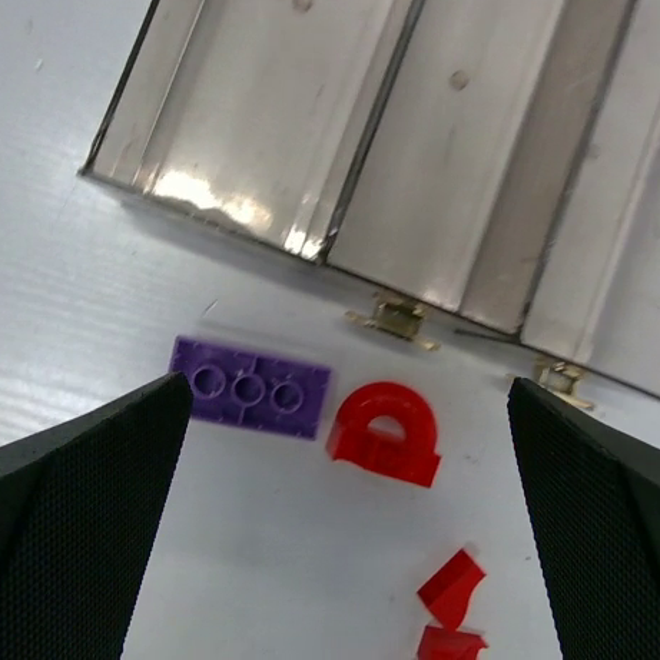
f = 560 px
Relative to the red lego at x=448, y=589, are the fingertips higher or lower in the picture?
higher
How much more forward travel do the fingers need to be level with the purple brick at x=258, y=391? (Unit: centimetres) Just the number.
4.2
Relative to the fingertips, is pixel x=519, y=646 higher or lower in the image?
lower
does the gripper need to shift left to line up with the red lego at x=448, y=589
nope
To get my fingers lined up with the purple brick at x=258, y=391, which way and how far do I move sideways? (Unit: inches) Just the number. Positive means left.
1.6
